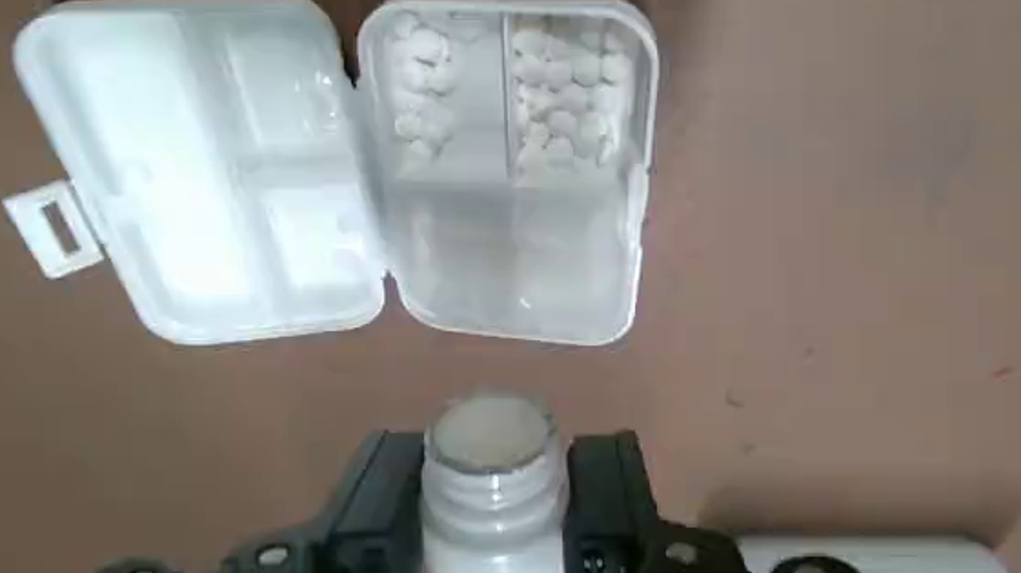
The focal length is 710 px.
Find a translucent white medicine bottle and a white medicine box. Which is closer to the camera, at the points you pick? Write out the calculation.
Translucent white medicine bottle: at (494, 464), depth: about 11.6 cm
White medicine box: at (252, 190), depth: about 20.2 cm
Depths: 11.6 < 20.2
Answer: translucent white medicine bottle
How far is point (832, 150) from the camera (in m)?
0.21
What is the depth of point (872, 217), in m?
0.22
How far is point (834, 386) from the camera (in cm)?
27.5
